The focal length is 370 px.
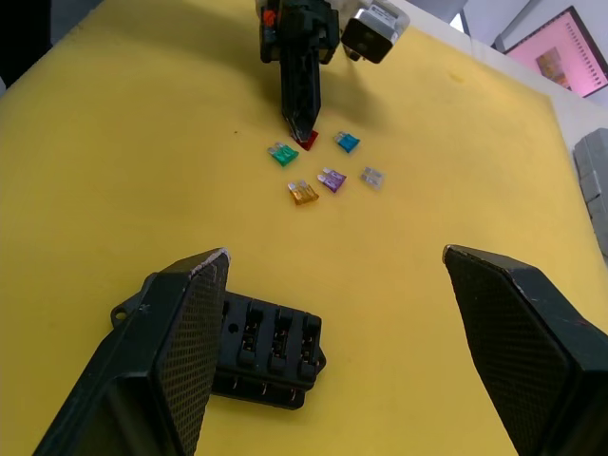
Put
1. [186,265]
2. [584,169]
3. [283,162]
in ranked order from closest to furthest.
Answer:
[186,265], [283,162], [584,169]

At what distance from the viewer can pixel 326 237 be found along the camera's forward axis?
254 mm

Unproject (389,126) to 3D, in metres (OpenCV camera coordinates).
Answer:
(0.081, -0.094, 0.353)

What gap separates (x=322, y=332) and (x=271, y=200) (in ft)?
0.30

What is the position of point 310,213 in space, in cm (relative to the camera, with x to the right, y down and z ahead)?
(0.4, -0.8, 25.9)

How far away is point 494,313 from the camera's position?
0.257 feet

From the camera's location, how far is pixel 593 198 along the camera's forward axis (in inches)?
18.26

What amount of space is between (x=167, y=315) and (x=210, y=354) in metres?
0.03

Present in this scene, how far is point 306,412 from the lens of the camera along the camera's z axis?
191mm

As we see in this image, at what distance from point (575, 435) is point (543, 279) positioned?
0.03 metres

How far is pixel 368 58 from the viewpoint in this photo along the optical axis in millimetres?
332

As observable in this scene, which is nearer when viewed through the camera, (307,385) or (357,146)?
(307,385)

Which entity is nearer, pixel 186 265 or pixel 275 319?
pixel 186 265

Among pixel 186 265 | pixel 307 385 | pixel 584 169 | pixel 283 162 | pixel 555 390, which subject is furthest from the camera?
pixel 584 169

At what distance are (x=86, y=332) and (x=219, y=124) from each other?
162mm

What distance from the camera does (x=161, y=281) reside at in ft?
0.24

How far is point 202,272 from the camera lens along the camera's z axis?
8.2 cm

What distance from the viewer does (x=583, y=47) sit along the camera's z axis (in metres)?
0.92

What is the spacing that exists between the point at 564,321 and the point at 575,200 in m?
0.47

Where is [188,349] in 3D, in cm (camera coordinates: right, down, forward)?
(-2.2, 2.4, 7.0)

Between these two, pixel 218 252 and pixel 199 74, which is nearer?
pixel 218 252

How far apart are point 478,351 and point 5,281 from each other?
0.647 ft

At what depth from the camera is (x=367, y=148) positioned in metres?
0.32
